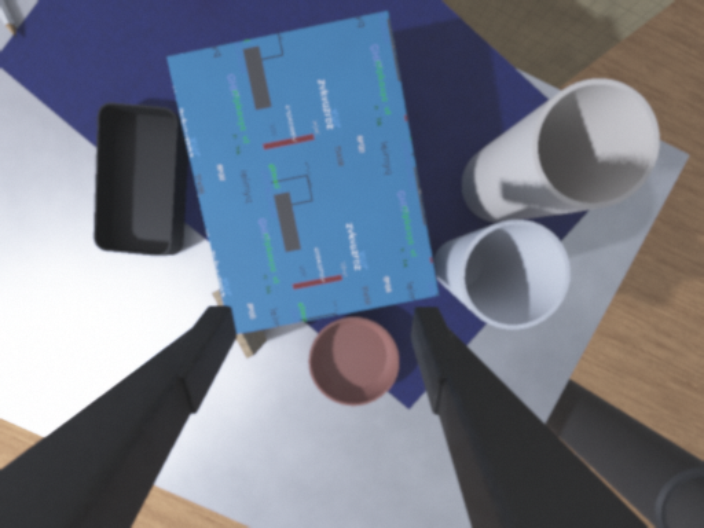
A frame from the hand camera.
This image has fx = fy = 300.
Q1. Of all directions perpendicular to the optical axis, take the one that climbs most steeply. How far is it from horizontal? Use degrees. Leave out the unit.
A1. 4

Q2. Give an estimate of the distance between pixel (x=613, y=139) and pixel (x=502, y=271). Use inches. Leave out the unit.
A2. 4.8

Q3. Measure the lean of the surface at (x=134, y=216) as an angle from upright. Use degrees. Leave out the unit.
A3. 90

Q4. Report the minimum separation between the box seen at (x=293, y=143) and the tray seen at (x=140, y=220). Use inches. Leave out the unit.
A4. 1.2

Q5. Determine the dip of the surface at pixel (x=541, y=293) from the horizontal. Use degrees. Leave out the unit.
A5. 84

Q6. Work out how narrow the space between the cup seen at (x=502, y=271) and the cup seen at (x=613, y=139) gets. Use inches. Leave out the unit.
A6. 0.6

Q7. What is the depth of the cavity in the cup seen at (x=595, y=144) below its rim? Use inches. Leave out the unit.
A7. 4.6

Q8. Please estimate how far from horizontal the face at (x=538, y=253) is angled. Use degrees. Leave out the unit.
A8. 84

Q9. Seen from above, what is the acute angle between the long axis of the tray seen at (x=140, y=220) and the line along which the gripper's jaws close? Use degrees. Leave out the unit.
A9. 85

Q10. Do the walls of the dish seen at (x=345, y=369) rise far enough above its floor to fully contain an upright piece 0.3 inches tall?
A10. yep

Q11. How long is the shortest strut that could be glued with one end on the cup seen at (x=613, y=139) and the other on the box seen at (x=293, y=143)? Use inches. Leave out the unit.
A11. 2.4

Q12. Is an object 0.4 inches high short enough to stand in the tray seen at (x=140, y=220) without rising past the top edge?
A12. yep

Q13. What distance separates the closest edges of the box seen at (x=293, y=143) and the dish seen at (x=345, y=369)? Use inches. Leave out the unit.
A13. 0.7

